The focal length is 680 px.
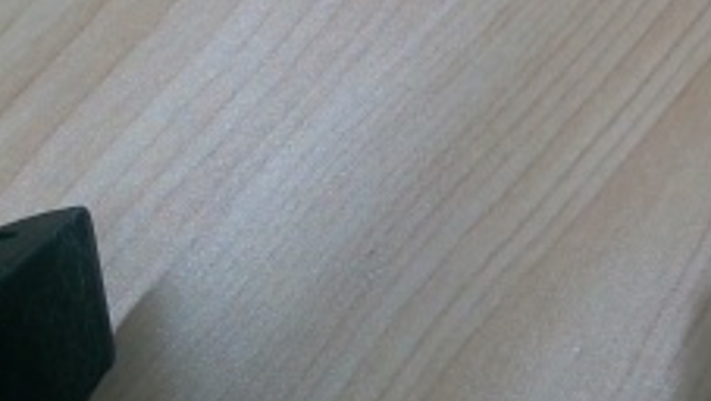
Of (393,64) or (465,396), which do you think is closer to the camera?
(465,396)

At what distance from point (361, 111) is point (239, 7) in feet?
0.100

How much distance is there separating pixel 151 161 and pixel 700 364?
8.8cm

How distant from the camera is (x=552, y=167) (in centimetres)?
10.6

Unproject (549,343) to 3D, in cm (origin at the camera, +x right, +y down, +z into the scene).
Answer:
(2.8, 2.0, 9.4)

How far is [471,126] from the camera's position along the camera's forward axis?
0.362 ft

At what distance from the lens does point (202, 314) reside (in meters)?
0.099

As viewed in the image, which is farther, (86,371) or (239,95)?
(239,95)

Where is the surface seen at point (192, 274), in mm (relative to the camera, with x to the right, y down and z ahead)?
(-24, 11, 102)

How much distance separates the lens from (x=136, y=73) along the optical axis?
11.8cm

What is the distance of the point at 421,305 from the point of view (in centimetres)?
9.8

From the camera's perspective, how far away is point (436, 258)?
0.101 m

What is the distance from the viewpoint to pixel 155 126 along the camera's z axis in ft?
0.370

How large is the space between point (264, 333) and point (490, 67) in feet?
0.189

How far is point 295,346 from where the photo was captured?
0.315 feet

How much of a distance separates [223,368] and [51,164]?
44mm

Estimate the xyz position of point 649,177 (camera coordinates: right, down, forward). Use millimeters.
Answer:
(46, -4, 105)

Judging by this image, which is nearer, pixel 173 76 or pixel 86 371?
pixel 86 371

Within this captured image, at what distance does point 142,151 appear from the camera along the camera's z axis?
0.364 feet

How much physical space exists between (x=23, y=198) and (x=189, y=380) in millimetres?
40
